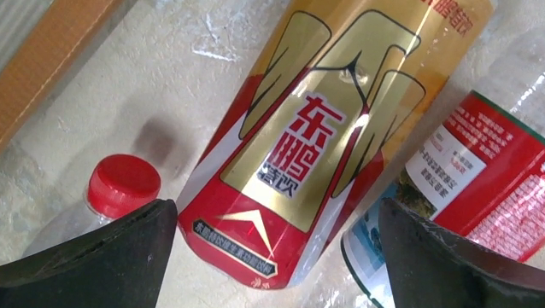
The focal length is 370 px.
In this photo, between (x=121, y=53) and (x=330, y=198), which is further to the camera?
(x=121, y=53)

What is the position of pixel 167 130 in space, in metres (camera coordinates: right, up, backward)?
(-0.059, 0.013, -0.209)

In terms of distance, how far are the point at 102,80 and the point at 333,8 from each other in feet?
0.47

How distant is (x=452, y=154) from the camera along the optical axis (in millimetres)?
138

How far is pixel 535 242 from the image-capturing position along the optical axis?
0.13 m

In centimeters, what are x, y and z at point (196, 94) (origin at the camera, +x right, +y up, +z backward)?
(-4.0, 3.2, -19.8)

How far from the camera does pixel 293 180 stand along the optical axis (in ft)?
0.43

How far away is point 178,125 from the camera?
0.21m

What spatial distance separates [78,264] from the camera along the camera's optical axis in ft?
0.28

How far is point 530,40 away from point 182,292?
0.784ft

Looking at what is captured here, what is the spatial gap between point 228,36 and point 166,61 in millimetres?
37

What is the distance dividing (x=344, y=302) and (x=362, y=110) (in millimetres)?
154

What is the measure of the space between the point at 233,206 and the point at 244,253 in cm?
2.0

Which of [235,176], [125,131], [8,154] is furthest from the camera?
[8,154]

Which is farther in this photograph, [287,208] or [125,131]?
[125,131]

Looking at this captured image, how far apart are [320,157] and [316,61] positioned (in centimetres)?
3.3

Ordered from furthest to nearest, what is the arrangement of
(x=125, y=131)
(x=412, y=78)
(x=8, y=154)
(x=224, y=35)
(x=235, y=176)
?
(x=8, y=154), (x=125, y=131), (x=224, y=35), (x=235, y=176), (x=412, y=78)

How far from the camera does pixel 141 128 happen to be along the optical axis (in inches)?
8.32

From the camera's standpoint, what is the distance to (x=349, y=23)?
11.3 centimetres

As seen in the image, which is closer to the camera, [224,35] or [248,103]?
[248,103]

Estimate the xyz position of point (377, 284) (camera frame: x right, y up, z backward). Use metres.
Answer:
(0.043, -0.054, -0.151)

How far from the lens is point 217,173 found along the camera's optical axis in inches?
5.61

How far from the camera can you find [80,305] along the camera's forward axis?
85mm
